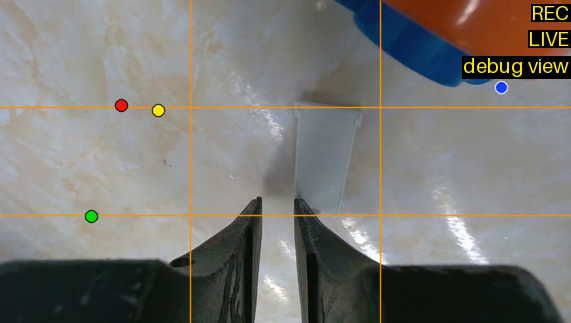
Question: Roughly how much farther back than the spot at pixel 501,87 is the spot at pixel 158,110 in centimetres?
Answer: Around 4.7 cm, I think.

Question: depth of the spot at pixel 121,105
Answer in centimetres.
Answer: Close to 14.8 cm.

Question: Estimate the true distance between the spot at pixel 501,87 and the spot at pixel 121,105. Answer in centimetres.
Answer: Approximately 16.5 cm.

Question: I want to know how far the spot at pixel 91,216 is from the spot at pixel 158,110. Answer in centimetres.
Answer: Somewhere around 13.5 cm.

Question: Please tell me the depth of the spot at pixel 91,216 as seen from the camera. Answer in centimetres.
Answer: That's 22.2 cm.

